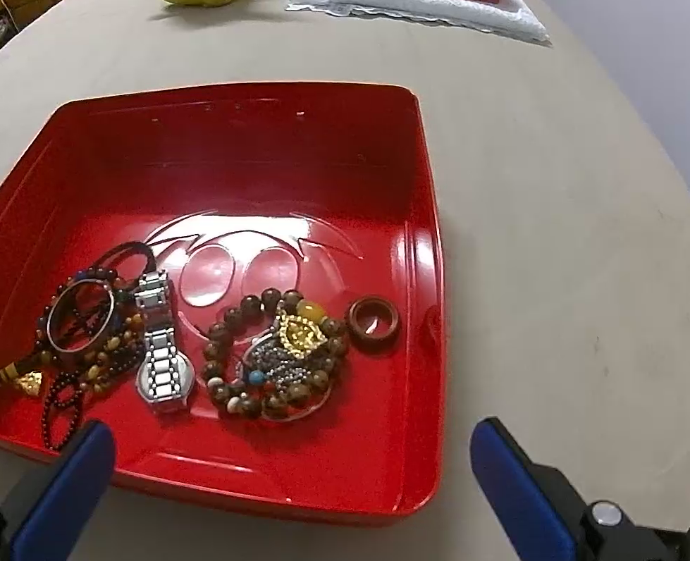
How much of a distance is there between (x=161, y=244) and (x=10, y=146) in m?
0.254

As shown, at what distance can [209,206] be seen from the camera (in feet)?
0.906

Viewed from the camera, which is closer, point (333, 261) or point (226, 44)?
point (333, 261)

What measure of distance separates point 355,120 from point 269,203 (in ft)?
0.254

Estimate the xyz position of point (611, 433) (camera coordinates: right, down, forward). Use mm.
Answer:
(154, 82, 201)

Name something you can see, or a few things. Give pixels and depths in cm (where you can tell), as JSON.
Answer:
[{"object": "folded white lace cloth", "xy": [433, 8]}, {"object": "large table", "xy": [610, 265], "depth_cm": 26.9}, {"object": "silver wristwatch", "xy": [161, 350], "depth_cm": 20.8}, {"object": "red tray", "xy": [422, 237]}, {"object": "gold pendant", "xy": [297, 333], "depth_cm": 21.3}, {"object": "thin metal bangle", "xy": [80, 315]}]

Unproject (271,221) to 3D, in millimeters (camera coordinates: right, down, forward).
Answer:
(-46, -37, 270)

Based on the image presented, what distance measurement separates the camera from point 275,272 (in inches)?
9.79

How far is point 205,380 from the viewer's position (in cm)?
20.4

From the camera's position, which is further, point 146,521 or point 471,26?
point 471,26

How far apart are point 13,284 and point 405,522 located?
0.873ft

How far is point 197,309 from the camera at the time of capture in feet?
0.765

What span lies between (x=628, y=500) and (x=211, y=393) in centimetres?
23.5

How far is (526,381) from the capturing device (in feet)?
0.713

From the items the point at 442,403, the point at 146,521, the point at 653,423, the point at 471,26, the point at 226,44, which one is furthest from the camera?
the point at 471,26

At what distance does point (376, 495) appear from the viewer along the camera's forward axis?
0.183m

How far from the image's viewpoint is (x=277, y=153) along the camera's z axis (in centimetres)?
28.5

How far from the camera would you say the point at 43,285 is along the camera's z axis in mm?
236
